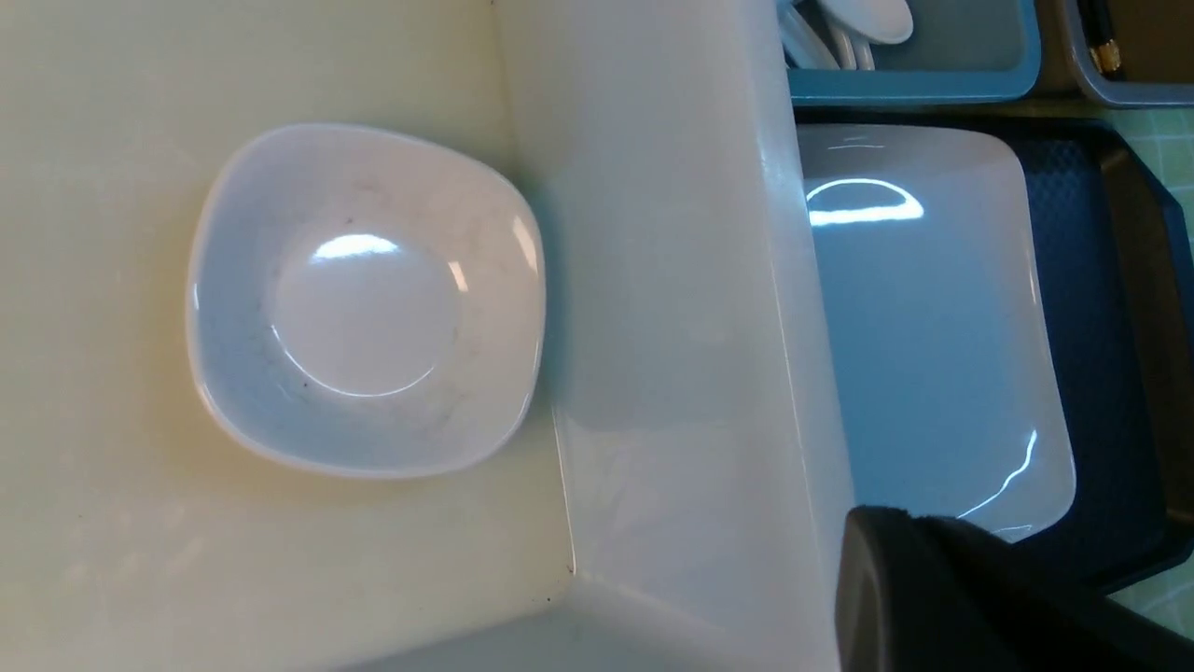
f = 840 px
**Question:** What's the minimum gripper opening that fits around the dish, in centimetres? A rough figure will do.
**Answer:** 13

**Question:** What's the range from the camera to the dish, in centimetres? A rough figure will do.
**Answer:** 33

